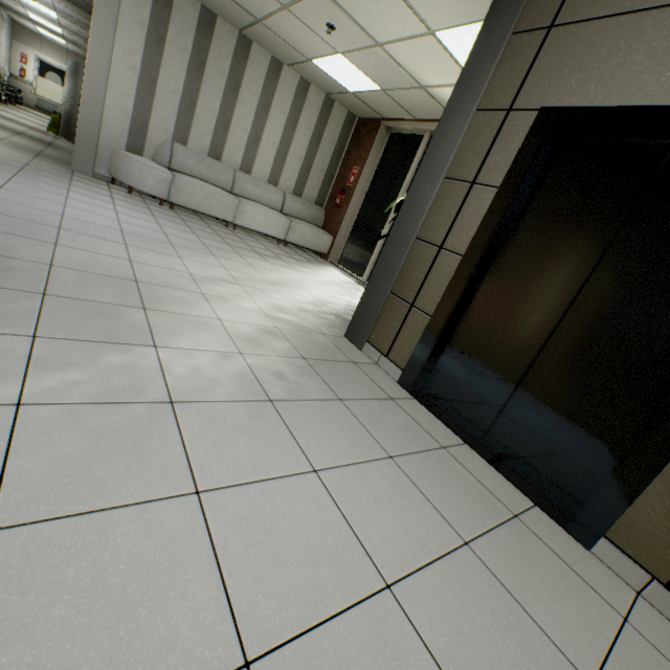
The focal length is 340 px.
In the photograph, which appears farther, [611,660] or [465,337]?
[465,337]

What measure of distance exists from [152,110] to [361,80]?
3.74 meters

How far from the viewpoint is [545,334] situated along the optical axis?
6.88 feet

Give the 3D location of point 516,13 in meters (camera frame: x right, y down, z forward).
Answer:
(1.26, -2.24, 2.33)

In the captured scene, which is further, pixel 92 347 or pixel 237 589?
pixel 92 347

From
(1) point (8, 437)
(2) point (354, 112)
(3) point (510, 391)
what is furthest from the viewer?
(2) point (354, 112)

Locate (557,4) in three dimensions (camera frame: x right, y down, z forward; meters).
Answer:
(1.43, -2.13, 2.16)

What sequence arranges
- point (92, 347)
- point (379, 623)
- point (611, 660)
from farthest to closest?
point (92, 347), point (611, 660), point (379, 623)

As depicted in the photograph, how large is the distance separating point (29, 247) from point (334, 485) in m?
2.65

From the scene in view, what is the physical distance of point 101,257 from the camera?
107 inches

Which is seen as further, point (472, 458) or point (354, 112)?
point (354, 112)

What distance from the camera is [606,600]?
56.9 inches

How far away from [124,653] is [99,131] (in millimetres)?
7423

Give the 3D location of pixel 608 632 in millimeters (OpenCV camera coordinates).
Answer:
(1054, 1147, 1290)

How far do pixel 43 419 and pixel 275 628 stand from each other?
1023 millimetres

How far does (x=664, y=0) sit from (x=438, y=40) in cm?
287

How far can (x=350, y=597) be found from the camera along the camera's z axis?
102 cm

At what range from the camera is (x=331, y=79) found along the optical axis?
6.38 meters

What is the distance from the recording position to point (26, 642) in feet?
2.24

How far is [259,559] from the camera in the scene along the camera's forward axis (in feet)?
3.34

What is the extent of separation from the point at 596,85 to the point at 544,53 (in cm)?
48

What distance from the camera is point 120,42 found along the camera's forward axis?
5359mm

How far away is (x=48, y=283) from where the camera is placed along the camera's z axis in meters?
2.02
